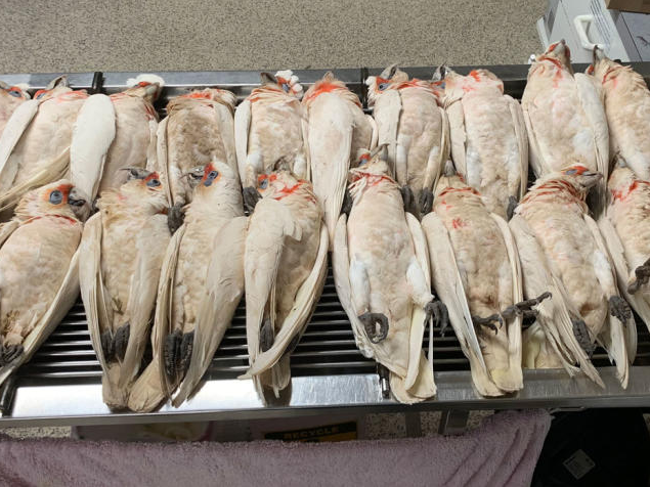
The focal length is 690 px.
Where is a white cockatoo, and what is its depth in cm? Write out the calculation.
Location: (386, 280)
Edges: (361, 156), (410, 401)
Size in the image = √((410 - 361)² + (401 - 156)²) = 250 px
Actual size ≈ 32.5 cm
Distance from the camera = focal length · actual size / size in the image = 690 · 32.5 / 250 = 89.7 cm
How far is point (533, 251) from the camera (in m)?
0.94
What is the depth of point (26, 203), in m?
0.95
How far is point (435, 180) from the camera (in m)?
1.05
